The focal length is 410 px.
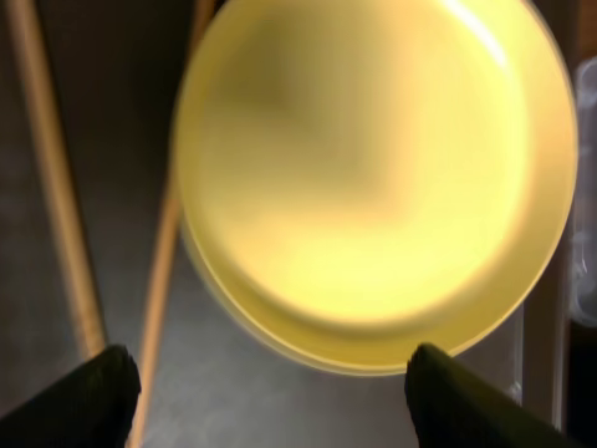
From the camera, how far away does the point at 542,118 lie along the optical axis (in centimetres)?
20.2

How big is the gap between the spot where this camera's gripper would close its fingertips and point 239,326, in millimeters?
92

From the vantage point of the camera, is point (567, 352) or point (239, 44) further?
point (567, 352)

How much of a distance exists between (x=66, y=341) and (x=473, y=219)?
7.83 inches

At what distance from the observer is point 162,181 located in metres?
0.17

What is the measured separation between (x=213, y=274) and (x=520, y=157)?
161 mm

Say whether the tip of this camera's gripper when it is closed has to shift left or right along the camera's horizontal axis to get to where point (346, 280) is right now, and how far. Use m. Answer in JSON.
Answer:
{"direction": "right", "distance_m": 0.031}

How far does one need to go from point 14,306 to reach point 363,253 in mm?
155

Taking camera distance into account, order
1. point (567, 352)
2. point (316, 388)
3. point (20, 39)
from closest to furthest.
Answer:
point (20, 39) < point (316, 388) < point (567, 352)

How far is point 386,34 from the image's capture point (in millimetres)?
192

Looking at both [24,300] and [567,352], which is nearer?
[24,300]

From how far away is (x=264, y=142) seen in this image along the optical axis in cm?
18.1

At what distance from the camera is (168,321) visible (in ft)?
0.57

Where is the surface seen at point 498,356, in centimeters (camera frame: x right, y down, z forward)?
(10.7, 7.1, 22.5)

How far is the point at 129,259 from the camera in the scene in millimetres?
168

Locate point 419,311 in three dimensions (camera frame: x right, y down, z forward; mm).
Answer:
(60, 44, 206)

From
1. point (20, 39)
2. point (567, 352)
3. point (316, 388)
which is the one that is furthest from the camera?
point (567, 352)

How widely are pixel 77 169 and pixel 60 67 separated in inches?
1.63

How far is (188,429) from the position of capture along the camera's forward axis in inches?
7.11

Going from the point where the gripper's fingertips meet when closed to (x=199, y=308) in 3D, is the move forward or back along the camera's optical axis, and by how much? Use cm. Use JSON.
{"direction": "forward", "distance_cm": 8.3}

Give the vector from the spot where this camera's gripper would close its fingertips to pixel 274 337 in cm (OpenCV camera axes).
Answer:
(-0.2, 1.5, 7.7)

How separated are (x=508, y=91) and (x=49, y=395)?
8.74 inches

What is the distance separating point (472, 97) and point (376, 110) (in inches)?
2.01

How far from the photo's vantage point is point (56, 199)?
158 mm

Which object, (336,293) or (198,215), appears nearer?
(198,215)

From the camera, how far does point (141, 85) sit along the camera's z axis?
0.538 feet

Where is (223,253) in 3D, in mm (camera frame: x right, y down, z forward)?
(-34, 13, 177)
